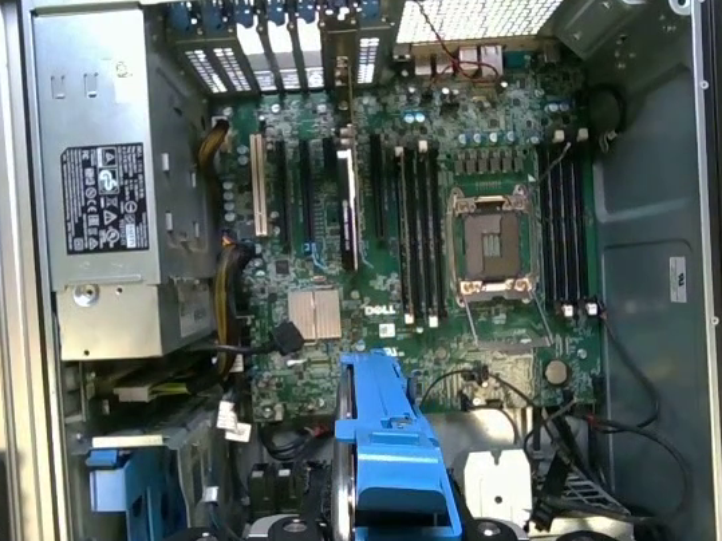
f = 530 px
I'm trying to tell which is farther from the camera, point 166,94 or point 630,105.
Answer: Point 630,105
I'd like to know the distance between point 275,354 and point 630,105. In cm, please.
Answer: Approximately 34.4 cm
Work out how far point 718,263 is from the camera's viewpoint. In cm, please.
Answer: Approximately 32.0 cm
How far does point 3,430 lie from the point of view of this shot? In cm, please.
Answer: Approximately 47.2 cm
how about point 273,267, is it farther than 100 cm from the camera
Answer yes or no.
Answer: No
